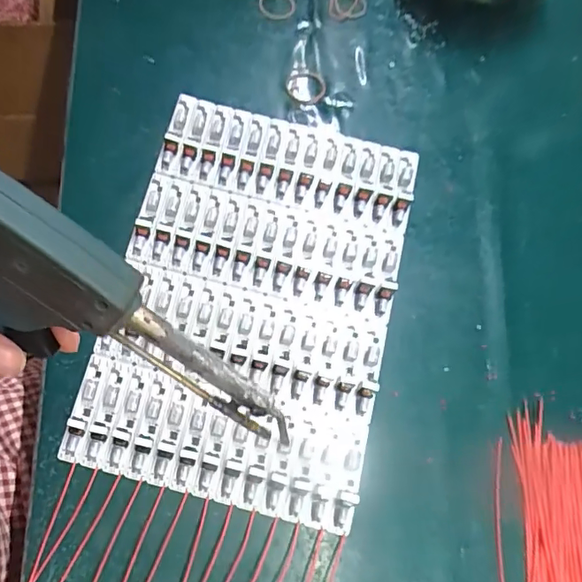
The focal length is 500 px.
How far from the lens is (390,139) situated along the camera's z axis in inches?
17.72

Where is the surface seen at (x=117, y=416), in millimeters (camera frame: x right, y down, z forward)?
(-117, 83, 312)

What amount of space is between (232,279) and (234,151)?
0.10 metres

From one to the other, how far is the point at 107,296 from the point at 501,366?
0.28 meters

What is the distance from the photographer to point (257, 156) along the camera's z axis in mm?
417

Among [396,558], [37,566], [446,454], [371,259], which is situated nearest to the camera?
[37,566]

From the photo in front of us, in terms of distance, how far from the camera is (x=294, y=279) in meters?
0.38

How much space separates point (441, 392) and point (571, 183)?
0.20 metres

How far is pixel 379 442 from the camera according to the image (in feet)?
1.11

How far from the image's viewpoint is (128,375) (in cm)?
32.5

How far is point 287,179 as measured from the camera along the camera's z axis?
16.20 inches

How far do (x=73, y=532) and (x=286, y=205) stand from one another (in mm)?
278

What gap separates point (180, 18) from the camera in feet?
1.72

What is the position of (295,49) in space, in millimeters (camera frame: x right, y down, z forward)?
(-4, -187, 471)

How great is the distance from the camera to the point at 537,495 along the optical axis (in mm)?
340

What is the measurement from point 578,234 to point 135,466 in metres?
0.36

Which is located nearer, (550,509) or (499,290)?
(550,509)

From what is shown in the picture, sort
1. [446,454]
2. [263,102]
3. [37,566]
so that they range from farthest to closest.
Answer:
[263,102]
[446,454]
[37,566]

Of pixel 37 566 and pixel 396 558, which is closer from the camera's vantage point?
pixel 37 566

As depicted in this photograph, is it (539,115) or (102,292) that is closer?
(102,292)

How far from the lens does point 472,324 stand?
1.272 feet

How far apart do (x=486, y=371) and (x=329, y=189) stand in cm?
17.3

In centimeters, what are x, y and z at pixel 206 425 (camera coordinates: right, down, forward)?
(-5.7, 9.0, 31.6)
